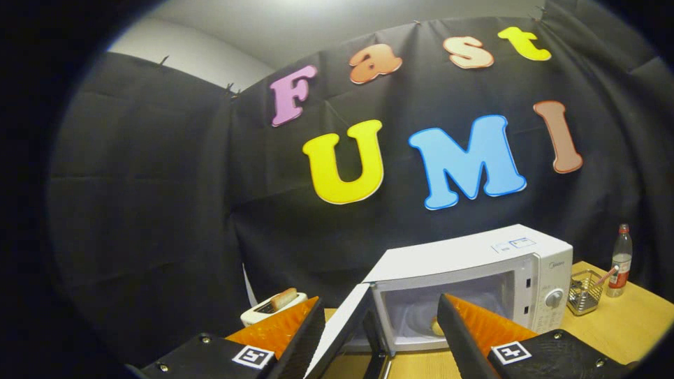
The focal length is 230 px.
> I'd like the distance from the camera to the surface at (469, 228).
61.4 cm
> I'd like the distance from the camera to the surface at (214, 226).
87.0 cm
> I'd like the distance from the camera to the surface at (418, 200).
70.1 cm
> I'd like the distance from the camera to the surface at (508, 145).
56.8 cm
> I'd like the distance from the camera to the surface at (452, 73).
67.4 cm
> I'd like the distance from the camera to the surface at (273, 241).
90.0 cm
